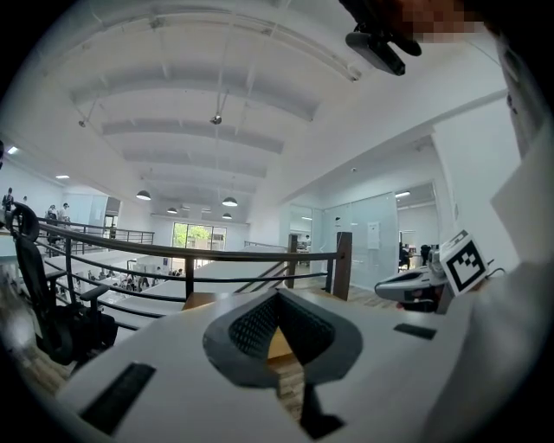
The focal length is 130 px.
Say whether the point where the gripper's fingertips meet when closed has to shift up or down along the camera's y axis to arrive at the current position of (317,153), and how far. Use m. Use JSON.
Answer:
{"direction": "up", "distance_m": 1.358}

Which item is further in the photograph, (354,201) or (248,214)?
(248,214)

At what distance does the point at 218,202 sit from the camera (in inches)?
252.57

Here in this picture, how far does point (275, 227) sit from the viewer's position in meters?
4.299

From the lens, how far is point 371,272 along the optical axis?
2920mm

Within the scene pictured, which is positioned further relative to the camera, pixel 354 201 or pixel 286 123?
pixel 354 201

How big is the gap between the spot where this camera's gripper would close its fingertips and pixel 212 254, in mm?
1006

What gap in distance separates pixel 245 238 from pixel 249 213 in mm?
1322

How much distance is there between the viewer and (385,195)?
108.08 inches

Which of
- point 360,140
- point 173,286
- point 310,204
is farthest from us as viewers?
point 310,204

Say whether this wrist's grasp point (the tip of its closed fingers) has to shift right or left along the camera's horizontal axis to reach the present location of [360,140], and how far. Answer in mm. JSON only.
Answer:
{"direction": "right", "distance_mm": 1058}

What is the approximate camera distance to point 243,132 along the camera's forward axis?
3.212 m

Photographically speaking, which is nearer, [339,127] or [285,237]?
[339,127]

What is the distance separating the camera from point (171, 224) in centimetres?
576.3

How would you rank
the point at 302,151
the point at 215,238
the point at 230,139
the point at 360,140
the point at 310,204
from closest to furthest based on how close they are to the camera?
1. the point at 360,140
2. the point at 302,151
3. the point at 230,139
4. the point at 310,204
5. the point at 215,238

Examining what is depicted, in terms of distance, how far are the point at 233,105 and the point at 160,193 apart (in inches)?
236.64

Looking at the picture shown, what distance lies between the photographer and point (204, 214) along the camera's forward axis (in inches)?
242.21

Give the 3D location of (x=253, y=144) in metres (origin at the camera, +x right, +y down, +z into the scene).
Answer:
(-0.719, -2.388, 3.539)

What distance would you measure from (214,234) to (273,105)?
5751 millimetres

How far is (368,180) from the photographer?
119.46 inches

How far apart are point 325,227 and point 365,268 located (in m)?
2.067

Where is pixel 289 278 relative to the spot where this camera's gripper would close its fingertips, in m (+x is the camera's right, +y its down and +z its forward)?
(0.114, 0.482, 1.133)

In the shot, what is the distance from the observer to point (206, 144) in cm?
349.2

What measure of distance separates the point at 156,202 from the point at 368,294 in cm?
948.8

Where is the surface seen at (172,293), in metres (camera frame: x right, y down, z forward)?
(-2.060, 1.372, 1.994)

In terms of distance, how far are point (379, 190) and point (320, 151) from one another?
2003 millimetres

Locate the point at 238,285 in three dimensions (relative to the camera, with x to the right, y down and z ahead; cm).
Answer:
(-80.9, 129.1, 253.3)
